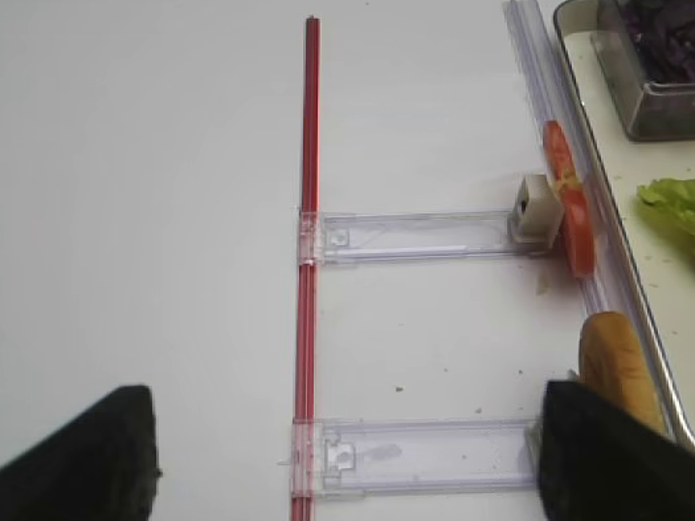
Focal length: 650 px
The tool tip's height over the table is 0.211 meters.
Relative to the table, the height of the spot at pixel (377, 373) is 0.000 meters.
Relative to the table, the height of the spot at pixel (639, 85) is 0.036 meters.
